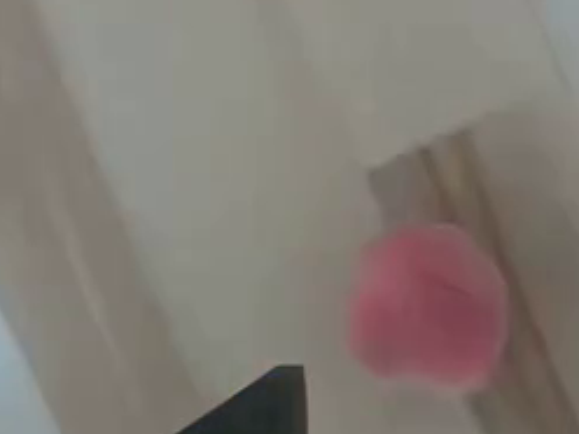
Q1. Which side of the frame should the arm head for if it wants to touch the pink fruit at (428, 304): right or left?
A1. right

Q2. If I poke the pink fruit at (428, 304) on its left side, will it slide toward the centre of the photo?
A2. no

